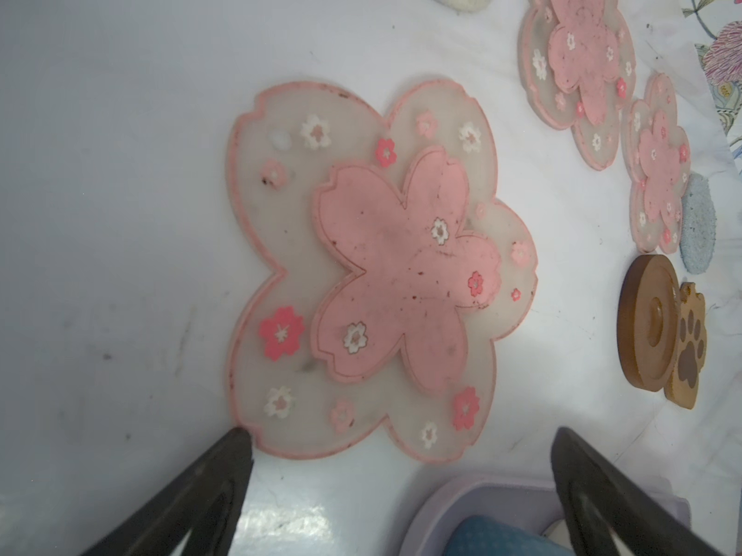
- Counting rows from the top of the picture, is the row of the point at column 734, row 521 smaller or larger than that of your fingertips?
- The row number is larger for the point at column 734, row 521.
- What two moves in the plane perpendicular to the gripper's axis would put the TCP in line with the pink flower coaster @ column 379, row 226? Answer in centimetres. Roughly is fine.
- To center the pink flower coaster @ column 379, row 226 on the tool axis, the gripper moves 1 centimetre to the left and 5 centimetres up.
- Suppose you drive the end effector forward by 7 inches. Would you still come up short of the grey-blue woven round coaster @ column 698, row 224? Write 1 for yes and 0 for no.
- 1
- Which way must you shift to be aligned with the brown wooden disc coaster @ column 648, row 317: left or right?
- From what I can see, right.
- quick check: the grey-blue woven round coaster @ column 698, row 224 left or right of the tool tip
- Right.
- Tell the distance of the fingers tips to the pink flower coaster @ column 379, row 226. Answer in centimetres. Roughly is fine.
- 7 centimetres away.
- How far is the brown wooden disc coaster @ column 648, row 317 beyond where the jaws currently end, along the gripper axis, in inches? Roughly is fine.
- 6 inches.
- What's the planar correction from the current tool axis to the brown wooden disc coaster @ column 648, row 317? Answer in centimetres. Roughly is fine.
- Shift 21 centimetres to the right and 6 centimetres down.
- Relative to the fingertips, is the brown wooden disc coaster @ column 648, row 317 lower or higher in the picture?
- The brown wooden disc coaster @ column 648, row 317 is higher in the picture.
